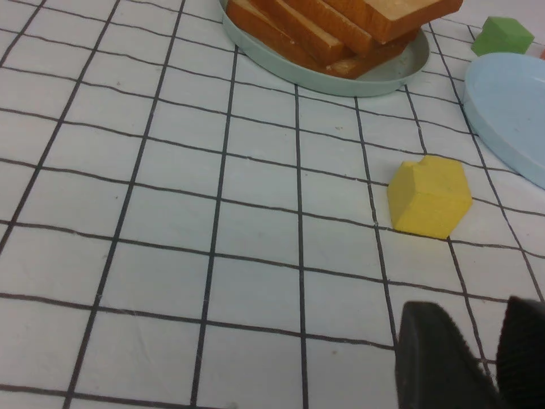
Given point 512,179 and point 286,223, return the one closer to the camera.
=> Going with point 286,223.
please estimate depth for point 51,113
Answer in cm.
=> Around 30.2 cm.
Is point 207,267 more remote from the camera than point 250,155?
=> no
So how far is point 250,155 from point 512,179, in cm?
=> ~19.7 cm
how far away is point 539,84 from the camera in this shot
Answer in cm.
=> I'd estimate 48.5 cm.
